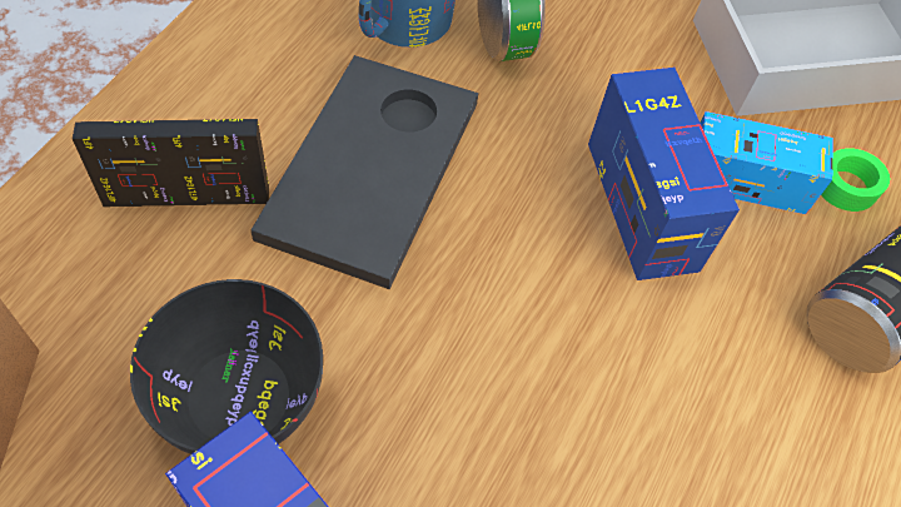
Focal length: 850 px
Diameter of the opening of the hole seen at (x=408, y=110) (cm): 5 cm
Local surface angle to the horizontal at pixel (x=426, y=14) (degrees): 88°
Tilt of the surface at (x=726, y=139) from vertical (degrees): 90°
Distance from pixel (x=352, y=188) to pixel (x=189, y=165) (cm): 12 cm
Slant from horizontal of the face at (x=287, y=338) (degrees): 58°
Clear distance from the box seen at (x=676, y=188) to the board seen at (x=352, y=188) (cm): 10 cm
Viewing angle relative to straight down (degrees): 33°
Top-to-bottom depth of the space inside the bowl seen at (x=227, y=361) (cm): 5 cm
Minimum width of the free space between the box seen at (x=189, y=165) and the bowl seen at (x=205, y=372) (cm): 10 cm
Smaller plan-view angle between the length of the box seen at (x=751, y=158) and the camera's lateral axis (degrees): 13°
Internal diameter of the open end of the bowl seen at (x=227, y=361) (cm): 12 cm
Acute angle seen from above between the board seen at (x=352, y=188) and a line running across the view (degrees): 70°
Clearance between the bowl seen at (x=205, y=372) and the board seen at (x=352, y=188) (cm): 7 cm
